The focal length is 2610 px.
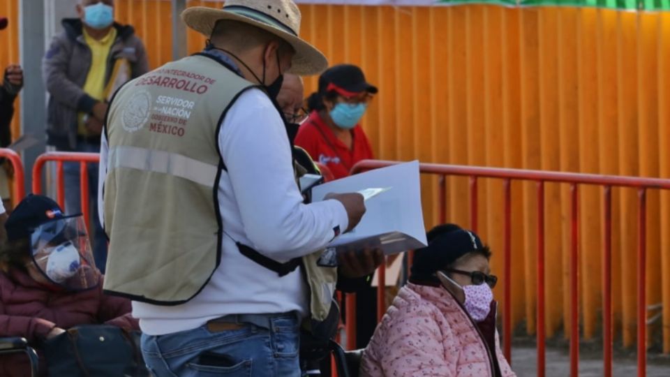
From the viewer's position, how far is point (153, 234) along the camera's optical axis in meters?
6.79

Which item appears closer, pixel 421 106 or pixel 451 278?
pixel 451 278

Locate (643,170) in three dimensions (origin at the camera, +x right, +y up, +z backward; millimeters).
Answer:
(1760, 101, -14852)

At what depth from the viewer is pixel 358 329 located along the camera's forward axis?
12061 mm

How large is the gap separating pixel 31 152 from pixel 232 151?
7944 millimetres

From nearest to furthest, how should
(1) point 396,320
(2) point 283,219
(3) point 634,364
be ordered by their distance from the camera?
(2) point 283,219 < (1) point 396,320 < (3) point 634,364

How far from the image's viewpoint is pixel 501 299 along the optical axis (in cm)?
1456

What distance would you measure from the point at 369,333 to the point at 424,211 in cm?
311

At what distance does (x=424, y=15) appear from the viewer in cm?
1594

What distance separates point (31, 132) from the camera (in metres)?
14.8

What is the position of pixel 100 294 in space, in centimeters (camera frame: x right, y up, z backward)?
(-93, -42, -1040)

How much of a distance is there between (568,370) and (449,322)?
477 centimetres

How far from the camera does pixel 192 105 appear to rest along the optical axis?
6691 mm

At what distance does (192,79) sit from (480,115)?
9.05 metres

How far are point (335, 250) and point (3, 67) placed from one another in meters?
10.4

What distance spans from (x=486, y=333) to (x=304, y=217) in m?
3.05

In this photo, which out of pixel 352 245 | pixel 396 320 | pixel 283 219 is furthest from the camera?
pixel 396 320

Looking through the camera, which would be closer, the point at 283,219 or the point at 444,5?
the point at 283,219

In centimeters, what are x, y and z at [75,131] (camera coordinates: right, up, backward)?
(-156, 34, -1566)

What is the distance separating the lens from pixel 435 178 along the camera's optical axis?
1527cm

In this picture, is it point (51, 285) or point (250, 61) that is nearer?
point (250, 61)

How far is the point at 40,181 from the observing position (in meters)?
12.5

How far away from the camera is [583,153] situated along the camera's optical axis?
15.2m
